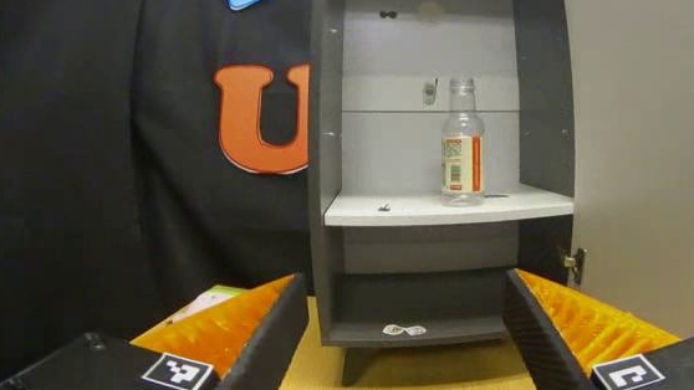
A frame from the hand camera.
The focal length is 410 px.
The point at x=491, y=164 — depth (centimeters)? About 71.1 centimeters.
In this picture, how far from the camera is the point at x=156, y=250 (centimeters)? That's 102.6 centimeters.
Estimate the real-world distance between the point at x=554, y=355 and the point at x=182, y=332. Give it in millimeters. My estimate is 112 millimeters.
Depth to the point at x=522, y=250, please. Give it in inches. Roughly 27.8 inches from the viewpoint.
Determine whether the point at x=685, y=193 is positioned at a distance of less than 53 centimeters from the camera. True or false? true
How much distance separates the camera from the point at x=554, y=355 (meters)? Roughly 0.098 meters.
